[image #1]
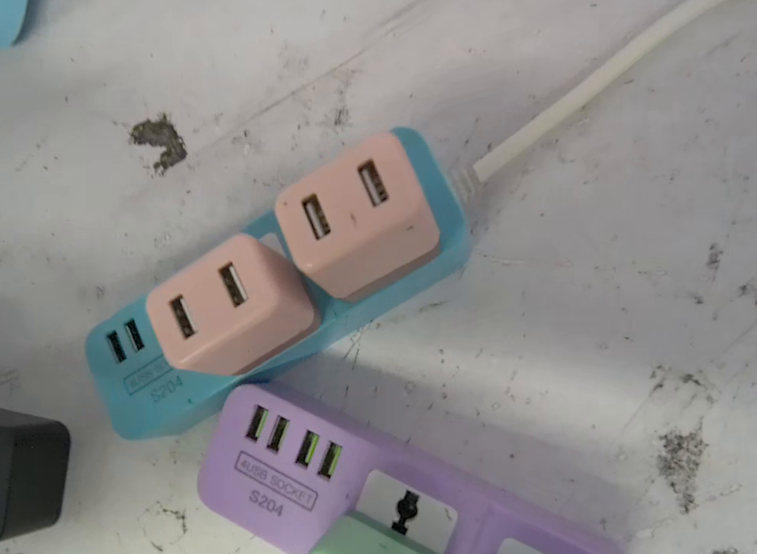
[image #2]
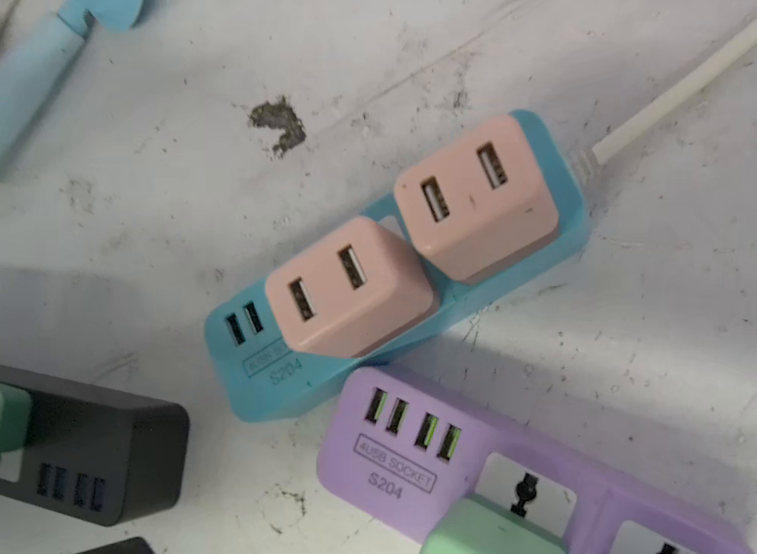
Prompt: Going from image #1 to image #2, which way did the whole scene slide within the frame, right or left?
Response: Right

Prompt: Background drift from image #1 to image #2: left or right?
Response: Right

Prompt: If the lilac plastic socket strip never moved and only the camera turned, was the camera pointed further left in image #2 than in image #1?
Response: Yes

